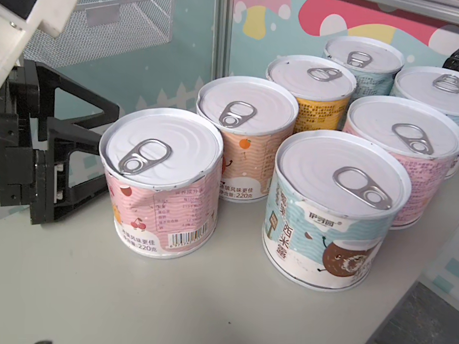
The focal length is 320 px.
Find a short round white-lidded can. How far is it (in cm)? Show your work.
Position in the image: (421, 137)
Opposite edges: (385, 96), (434, 195)
Apparent size = √((434 − 385)² + (195 − 96)²) = 110 px
Actual size ≈ 7.8 cm
Depth = focal length × actual size ÷ apparent size = 320 × 7.8 ÷ 110 = 22.7 cm
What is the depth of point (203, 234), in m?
0.216
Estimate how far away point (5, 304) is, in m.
0.186
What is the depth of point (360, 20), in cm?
57.1
